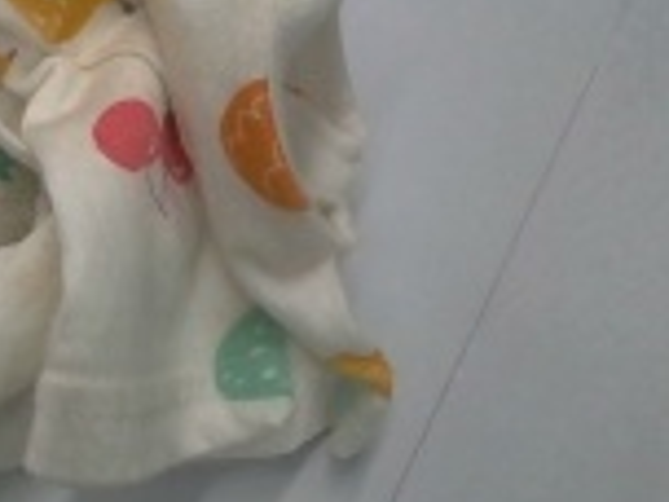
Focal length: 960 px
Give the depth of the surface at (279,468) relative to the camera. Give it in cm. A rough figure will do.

20

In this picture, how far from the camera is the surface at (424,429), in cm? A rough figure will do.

21

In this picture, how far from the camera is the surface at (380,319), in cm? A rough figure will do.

22

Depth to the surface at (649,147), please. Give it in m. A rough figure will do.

0.26

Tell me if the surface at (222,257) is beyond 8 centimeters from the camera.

yep

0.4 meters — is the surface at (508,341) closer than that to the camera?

yep

